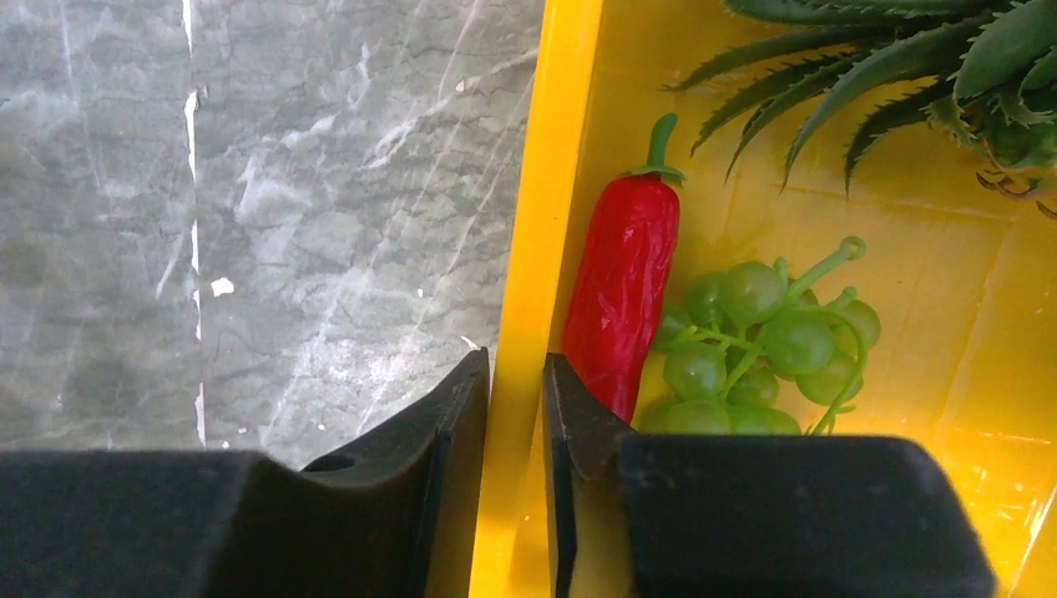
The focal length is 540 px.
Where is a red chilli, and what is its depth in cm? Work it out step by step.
Location: (632, 231)
Opposite edges: (585, 252), (669, 273)
Size in the image = sqrt((669 - 585)^2 + (273 - 252)^2) = 87 px
Physical size: about 2.6 cm
Depth = focal length * physical size / size in the image = 540 * 2.6 / 87 = 16.1 cm
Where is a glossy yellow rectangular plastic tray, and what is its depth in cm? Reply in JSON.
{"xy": [956, 273], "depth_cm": 19.0}
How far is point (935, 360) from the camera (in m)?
0.20
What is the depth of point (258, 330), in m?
0.19
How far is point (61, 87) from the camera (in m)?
0.17
